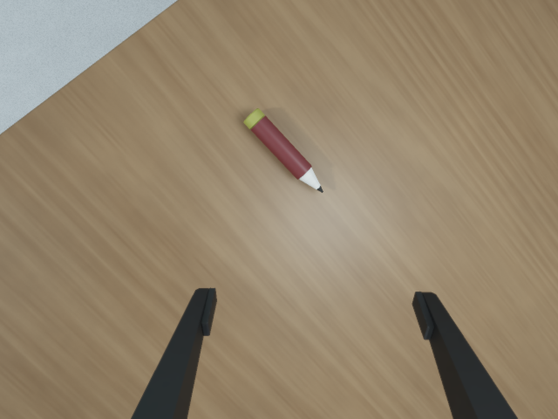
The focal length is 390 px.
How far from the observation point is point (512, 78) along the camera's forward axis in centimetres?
38.9

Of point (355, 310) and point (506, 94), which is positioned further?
point (506, 94)

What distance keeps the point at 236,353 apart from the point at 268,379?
0.036 m

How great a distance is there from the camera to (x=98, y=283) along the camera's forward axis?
0.308 meters

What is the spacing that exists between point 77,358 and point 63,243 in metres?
0.090

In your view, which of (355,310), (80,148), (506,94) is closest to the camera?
(80,148)

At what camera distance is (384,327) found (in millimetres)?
363

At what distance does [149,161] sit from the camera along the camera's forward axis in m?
0.315

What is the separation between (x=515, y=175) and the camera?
0.392 metres

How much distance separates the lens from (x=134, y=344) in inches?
12.40

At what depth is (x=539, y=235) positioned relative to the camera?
15.72 inches

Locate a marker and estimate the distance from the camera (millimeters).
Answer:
(282,148), 322 millimeters

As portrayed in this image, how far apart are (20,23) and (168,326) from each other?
3.458 ft

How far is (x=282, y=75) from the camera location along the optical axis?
33.8cm

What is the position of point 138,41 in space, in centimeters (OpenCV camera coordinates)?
(-11.1, -13.3, 31.2)

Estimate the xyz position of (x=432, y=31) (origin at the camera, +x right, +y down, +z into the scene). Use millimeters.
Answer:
(144, -167, 369)

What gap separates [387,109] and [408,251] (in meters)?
0.133

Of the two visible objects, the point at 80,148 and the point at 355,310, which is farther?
the point at 355,310
